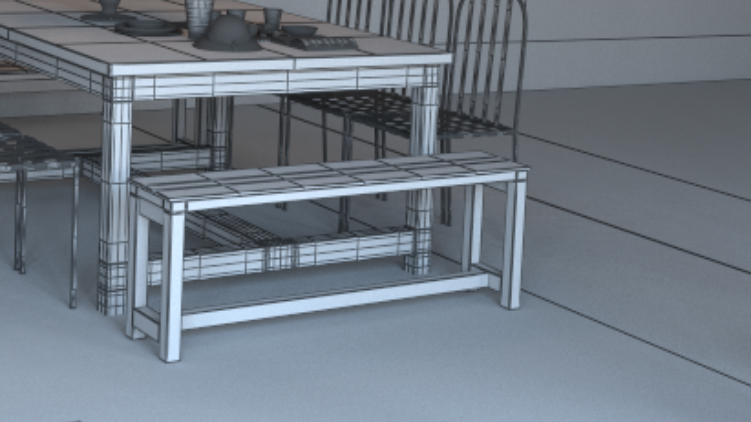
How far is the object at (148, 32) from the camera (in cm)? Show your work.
Edges: (115, 31), (184, 33)
True span ≈ 23.9 cm
Apparent span = √((184 − 115)² + (33 − 31)²) = 69 px
Focal length ≈ 1620 px
Depth = focal length × true span / apparent span = 1620 × 23.9 / 69 = 561.1 cm
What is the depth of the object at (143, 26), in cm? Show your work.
Edges: (115, 28), (179, 25)
True span ≈ 22.0 cm
Apparent span = √((179 − 115)² + (28 − 25)²) = 64 px
Depth = focal length × true span / apparent span = 1620 × 22.0 / 64 = 556.9 cm
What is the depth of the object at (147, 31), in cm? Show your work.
Edges: (116, 31), (179, 30)
True span ≈ 21.7 cm
Apparent span = √((179 − 116)² + (31 − 30)²) = 63 px
Depth = focal length × true span / apparent span = 1620 × 21.7 / 63 = 558.0 cm
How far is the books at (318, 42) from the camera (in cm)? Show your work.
Edges: (265, 39), (357, 45)
True span ≈ 31.9 cm
Apparent span = √((357 − 265)² + (45 − 39)²) = 92 px
Depth = focal length × true span / apparent span = 1620 × 31.9 / 92 = 561.7 cm
